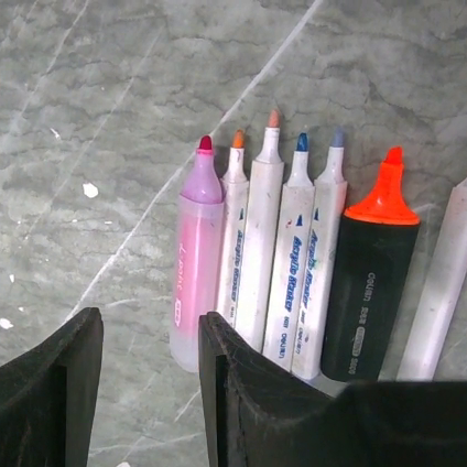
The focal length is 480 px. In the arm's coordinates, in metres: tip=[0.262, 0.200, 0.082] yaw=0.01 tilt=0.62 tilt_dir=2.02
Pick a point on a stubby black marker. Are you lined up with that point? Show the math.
Stubby black marker: at (378, 228)
Spot straight below the gripper: (194, 266)
Offset right in the image ≈ 0.069 m
Offset up in the image ≈ 0.020 m
Image right, in the arm's axes = (cos(yaw), sin(yaw)) = (cos(0.01), sin(0.01)) = (1.000, 0.010)
Image up, in the arm's axes = (-sin(yaw), cos(yaw)) = (-0.010, 1.000)
Move = offset right × image right + offset up × image up = 0.069 × (1.000, 0.010) + 0.020 × (-0.010, 1.000) = (0.069, 0.021) m
Target = tip + move = (0.262, 0.200) + (0.069, 0.021) = (0.331, 0.221) m
Distance to move = √(0.069² + 0.021²) = 0.072 m
Lined up (within 0.02 m)? 0.072 ≥ 0.02, so no
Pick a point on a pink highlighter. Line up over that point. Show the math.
Pink highlighter: at (199, 197)
Spot straight below the gripper: (194, 266)
Offset right in the image ≈ 0.002 m
Offset up in the image ≈ 0.029 m
Image right, in the arm's axes = (cos(yaw), sin(yaw)) = (cos(0.01), sin(0.01)) = (1.000, 0.010)
Image up, in the arm's axes = (-sin(yaw), cos(yaw)) = (-0.010, 1.000)
Move = offset right × image right + offset up × image up = 0.002 × (1.000, 0.010) + 0.029 × (-0.010, 1.000) = (0.002, 0.029) m
Target = tip + move = (0.262, 0.200) + (0.002, 0.029) = (0.264, 0.229) m
Distance to move = √(0.002² + 0.029²) = 0.029 m
Lined up before the move (within 0.02 m)? 0.029 ≥ 0.02, so no
